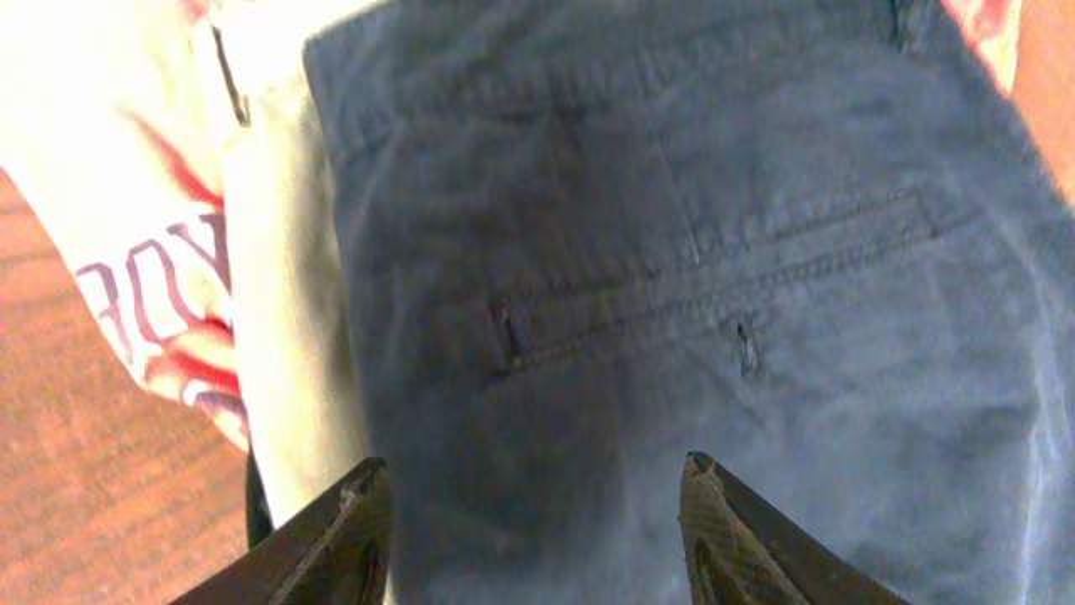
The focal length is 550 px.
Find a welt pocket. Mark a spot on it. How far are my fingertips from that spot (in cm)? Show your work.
Where the fingertips would meet: at (531, 500), depth ≈ 9.5 cm
Welt pocket: at (622, 313), depth ≈ 15.2 cm
Ahead = object depth - fingertip depth = 15.2 - 9.5 = 5.7 cm
Right of the fingertips ≈ 2.5 cm
Down from the fingertips ≈ -3.1 cm
Total distance = √(ahead² + right² + down²) = √(5.7² + 2.5² + (-3.1)²) = 7.0 cm
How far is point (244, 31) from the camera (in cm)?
16.7
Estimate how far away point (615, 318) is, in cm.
15.2
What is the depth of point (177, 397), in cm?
15.9
